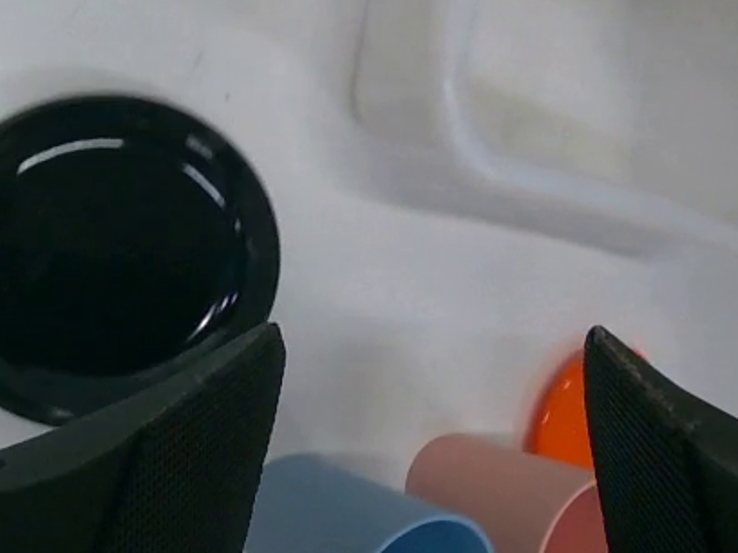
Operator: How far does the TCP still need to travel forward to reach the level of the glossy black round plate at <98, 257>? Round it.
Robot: The glossy black round plate at <98, 257> lies ahead of the gripper tips, along the gripper axis, by 12 cm.
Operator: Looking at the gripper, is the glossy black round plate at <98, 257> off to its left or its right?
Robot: To grasp the glossy black round plate at <98, 257>, the jaws have to slide left.
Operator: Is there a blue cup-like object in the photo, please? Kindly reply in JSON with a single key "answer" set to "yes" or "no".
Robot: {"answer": "yes"}
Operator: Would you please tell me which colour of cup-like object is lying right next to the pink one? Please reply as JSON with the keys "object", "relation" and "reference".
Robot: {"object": "blue cup-like object", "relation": "next to", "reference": "pink cup-like object"}
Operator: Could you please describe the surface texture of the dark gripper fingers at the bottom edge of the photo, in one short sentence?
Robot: The gripper fingers have a fine, ridged texture.
